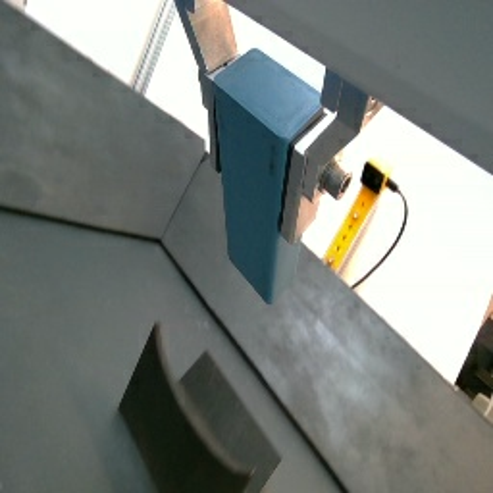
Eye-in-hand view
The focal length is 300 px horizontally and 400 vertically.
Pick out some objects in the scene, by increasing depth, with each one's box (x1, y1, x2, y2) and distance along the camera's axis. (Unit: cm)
dark gray curved block: [119, 325, 252, 493], 23.4 cm
yellow perforated metal bar: [324, 160, 389, 272], 59.9 cm

